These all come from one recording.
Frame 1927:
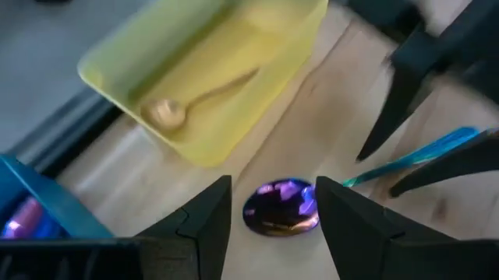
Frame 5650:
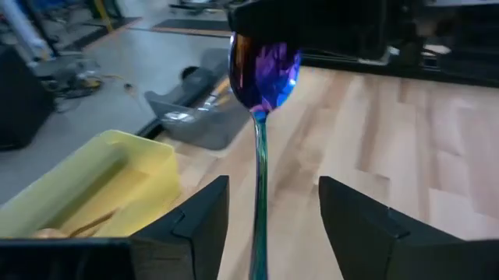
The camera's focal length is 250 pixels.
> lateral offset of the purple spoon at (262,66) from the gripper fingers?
0.5 centimetres left
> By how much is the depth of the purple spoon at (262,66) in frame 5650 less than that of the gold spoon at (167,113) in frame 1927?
9.1 centimetres
